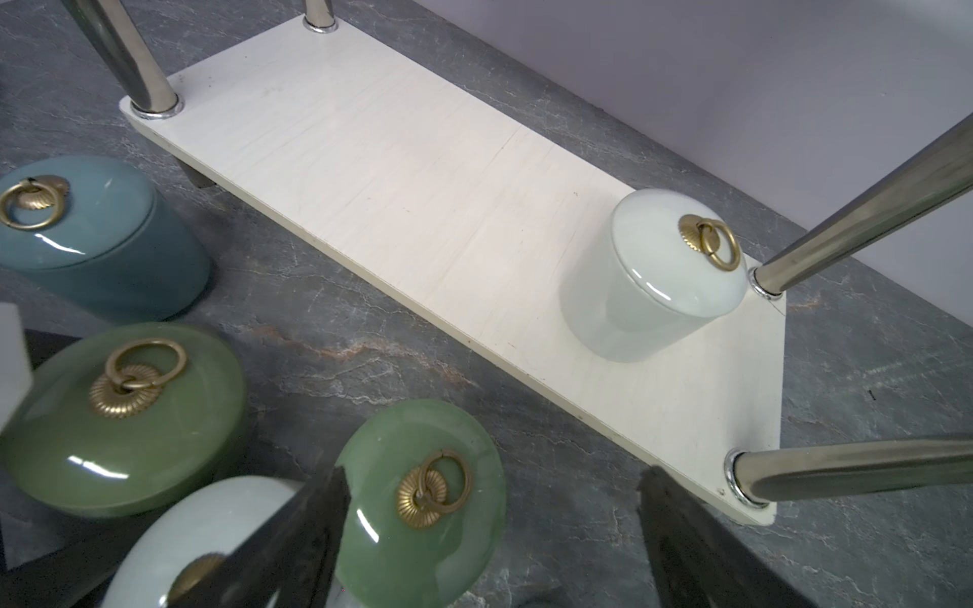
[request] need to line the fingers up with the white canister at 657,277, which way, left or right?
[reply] right
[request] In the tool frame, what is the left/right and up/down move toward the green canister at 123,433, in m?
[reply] left: 0.15, down: 0.02
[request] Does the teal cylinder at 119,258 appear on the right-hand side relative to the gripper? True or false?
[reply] False.
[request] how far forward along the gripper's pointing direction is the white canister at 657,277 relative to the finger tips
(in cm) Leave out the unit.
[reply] 8
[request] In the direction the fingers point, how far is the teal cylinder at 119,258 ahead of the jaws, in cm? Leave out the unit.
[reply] 11
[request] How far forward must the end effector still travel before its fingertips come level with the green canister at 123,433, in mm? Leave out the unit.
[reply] 38
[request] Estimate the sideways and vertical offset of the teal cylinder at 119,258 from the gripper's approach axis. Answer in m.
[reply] left: 0.20, up: 0.02
